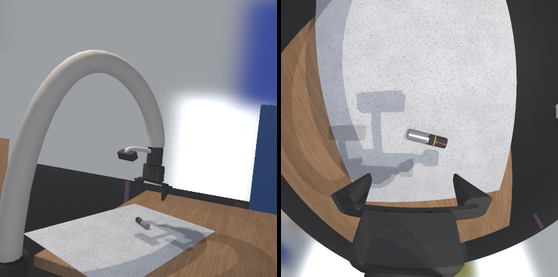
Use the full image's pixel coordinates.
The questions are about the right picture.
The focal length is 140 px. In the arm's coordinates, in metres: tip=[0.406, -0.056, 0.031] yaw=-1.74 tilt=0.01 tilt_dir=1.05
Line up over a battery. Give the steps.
Battery: at (427, 138)
Where the gripper would land: (415, 139)
Error right in the picture ≈ 0.021 m
Error up in the picture ≈ 0.011 m
Picture right, in the arm's axes = (cos(yaw), sin(yaw)) = (cos(-1.74), sin(-1.74)) = (-0.168, -0.986)
Picture up, in the arm's axes = (-sin(yaw), cos(yaw)) = (0.986, -0.168)
Move = error right * picture right + error up * picture up = 0.021 * (-0.168, -0.986) + 0.011 * (0.986, -0.168) = (0.007, -0.023) m
New position = tip + move = (0.406, -0.056) + (0.007, -0.023) = (0.413, -0.079) m
Distance to move = sqrt(0.007^2 + (-0.023)^2) = 0.024 m
Lined up before moving (within 0.02 m)? 0.024 >= 0.02, so no
